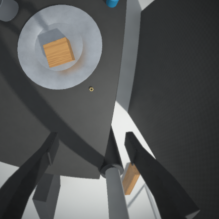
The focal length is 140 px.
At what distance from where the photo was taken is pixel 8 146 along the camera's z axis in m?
0.413

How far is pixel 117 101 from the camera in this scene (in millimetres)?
1304

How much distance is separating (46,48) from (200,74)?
0.530m

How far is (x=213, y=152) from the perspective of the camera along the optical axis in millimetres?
347

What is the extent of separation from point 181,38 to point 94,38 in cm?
47.4

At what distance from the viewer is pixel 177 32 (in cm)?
56.3

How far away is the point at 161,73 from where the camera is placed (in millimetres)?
748

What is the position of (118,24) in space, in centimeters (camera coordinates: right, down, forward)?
(3.3, -23.2, 32.4)

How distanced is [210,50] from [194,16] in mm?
187

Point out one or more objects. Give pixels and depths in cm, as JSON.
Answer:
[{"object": "plate", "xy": [52, 30], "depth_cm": 30.1}, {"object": "mug", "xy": [4, 9], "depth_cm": 20.3}, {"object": "block", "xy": [58, 52], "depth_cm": 27.6}]

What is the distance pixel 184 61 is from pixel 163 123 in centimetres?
33.2

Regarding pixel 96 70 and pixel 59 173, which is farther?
pixel 59 173

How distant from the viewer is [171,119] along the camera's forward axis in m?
0.627

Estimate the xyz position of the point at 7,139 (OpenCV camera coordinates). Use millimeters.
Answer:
(-380, 122, 402)

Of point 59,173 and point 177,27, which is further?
point 177,27

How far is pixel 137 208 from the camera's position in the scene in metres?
2.139

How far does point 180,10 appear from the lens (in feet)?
1.641

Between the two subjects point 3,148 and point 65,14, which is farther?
point 3,148
